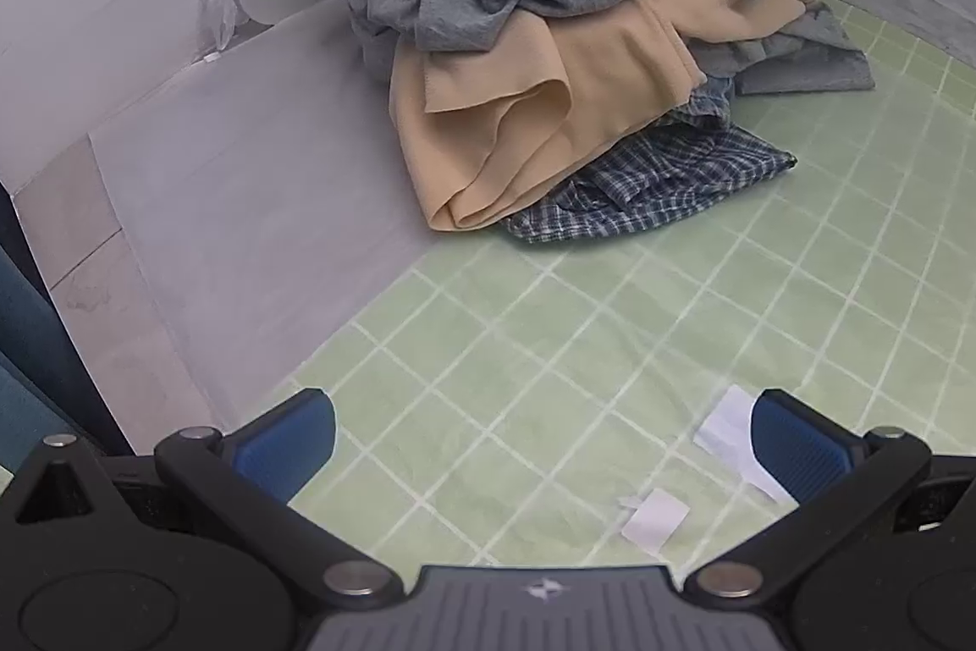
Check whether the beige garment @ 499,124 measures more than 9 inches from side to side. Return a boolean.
false
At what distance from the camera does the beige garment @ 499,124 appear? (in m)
The depth is 0.352 meters.
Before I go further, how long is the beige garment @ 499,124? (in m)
My estimate is 0.178 meters.
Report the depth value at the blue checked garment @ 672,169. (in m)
About 0.387 meters.
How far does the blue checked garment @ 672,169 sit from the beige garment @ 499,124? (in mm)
Looks like 113 millimeters.
